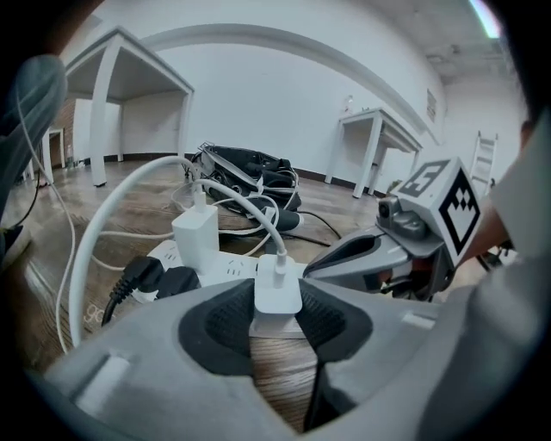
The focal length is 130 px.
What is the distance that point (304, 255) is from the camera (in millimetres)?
239

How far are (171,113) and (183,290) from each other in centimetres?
169.5

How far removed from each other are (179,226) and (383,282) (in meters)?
0.19

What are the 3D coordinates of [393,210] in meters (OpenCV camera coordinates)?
(0.126, -0.008, 0.110)

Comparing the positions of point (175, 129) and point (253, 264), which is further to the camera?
point (175, 129)

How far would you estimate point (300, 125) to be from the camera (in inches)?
46.06

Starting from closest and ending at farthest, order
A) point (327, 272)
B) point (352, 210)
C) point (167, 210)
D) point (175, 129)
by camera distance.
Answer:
point (327, 272)
point (167, 210)
point (352, 210)
point (175, 129)

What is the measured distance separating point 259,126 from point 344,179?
3.911 feet

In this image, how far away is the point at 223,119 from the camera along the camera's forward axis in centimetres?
104.4

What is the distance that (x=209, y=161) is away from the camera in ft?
1.26

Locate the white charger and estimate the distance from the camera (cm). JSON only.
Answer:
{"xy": [277, 285], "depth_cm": 8.8}

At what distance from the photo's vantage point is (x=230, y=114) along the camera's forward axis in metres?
1.04

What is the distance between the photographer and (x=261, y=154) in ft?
2.09

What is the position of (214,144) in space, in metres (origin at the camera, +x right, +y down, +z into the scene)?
(-0.603, -0.742, 1.144)

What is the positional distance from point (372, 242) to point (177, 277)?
204 mm

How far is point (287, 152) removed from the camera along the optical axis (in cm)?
129.1

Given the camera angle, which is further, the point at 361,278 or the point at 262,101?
the point at 262,101

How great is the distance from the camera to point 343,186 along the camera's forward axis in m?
1.54
